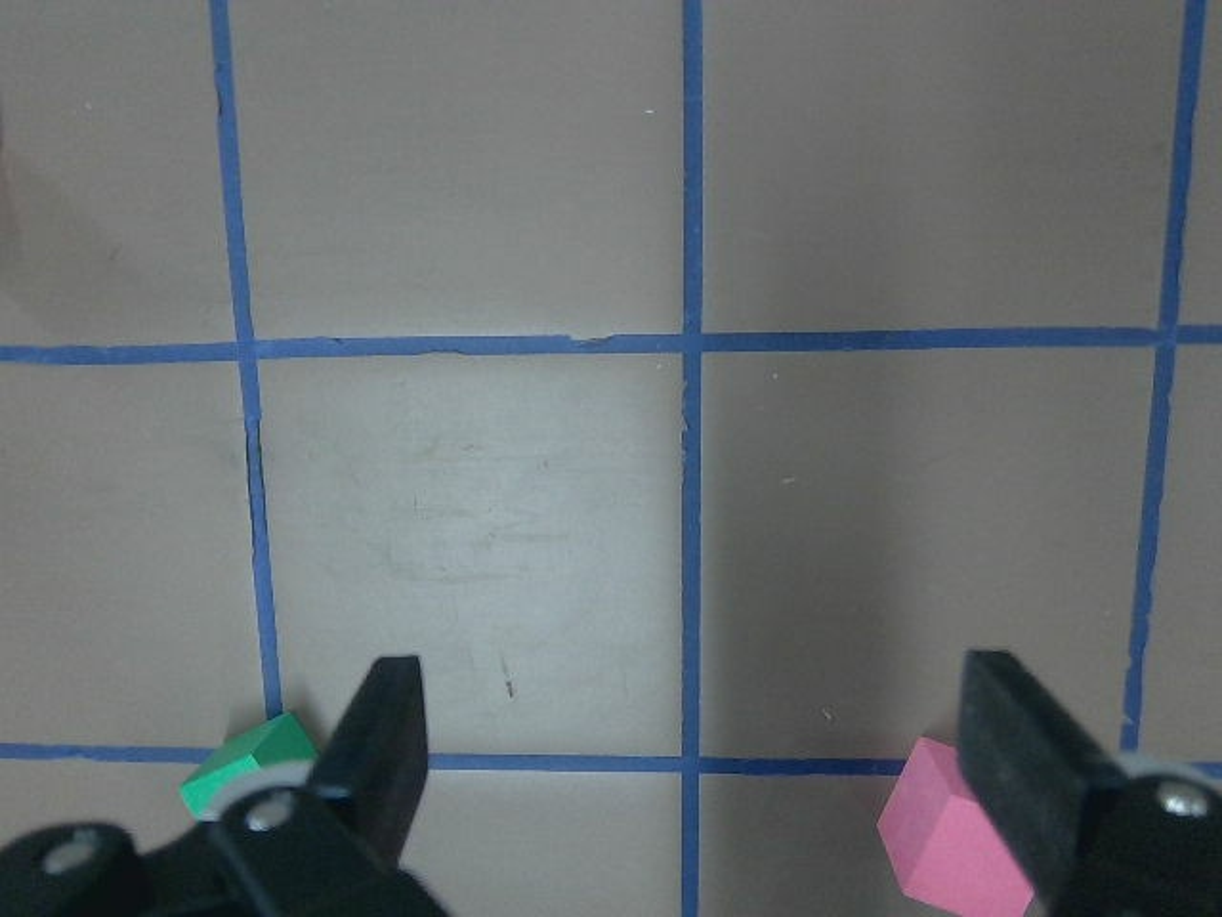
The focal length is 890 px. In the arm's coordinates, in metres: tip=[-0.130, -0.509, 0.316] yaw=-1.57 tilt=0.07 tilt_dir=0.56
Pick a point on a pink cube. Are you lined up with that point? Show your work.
Pink cube: at (951, 860)
Where the gripper would land: (684, 439)
Error right in the image: about 0.129 m
Error up in the image: about -0.202 m
Image right, in the arm's axes = (cos(yaw), sin(yaw)) = (cos(-1.57), sin(-1.57)) = (0.001, -1.000)
Image up, in the arm's axes = (-sin(yaw), cos(yaw)) = (1.000, 0.001)
Move = error right * image right + error up * image up = 0.129 * (0.001, -1.000) + (-0.202) * (1.000, 0.001) = (-0.202, -0.129) m
Goal = tip + move = (-0.130, -0.509) + (-0.202, -0.129) = (-0.332, -0.638) m
Distance to move = sqrt((-0.202)^2 + (-0.129)^2) = 0.240 m
Lined up (within 0.02 m)? 0.240 >= 0.02, so no
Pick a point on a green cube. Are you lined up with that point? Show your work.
Green cube: at (273, 744)
Where the gripper would land: (684, 439)
Error right in the image: about -0.228 m
Error up in the image: about -0.165 m
Image right, in the arm's axes = (cos(yaw), sin(yaw)) = (cos(-1.57), sin(-1.57)) = (0.001, -1.000)
Image up, in the arm's axes = (-sin(yaw), cos(yaw)) = (1.000, 0.001)
Move = error right * image right + error up * image up = -0.228 * (0.001, -1.000) + (-0.165) * (1.000, 0.001) = (-0.165, 0.228) m
Goal = tip + move = (-0.130, -0.509) + (-0.165, 0.228) = (-0.295, -0.281) m
Distance to move = sqrt((-0.165)^2 + 0.228^2) = 0.281 m
Lined up (within 0.02 m)? 0.281 >= 0.02, so no
